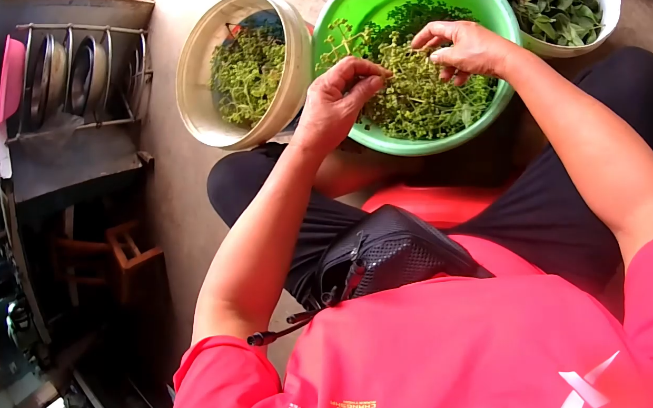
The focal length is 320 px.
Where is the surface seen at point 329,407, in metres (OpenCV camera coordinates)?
(-0.004, 0.125, 0.173)

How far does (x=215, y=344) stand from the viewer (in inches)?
10.17

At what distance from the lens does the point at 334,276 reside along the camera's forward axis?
0.353 metres

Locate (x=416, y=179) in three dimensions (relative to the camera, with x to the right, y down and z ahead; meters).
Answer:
(0.195, -0.053, 0.680)

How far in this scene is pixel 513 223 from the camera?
1.070 ft

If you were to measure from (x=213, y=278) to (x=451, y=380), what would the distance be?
0.255 meters

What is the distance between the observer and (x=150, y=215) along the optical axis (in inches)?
51.88

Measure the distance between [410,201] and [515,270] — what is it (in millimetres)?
284

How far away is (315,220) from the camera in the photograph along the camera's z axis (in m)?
0.485

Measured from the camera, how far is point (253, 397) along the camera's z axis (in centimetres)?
20.5

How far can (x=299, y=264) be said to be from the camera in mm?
463

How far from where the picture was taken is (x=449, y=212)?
49.2 cm

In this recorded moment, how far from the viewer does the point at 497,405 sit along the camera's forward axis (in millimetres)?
141

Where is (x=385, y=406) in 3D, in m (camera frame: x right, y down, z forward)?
(0.031, 0.125, 0.170)
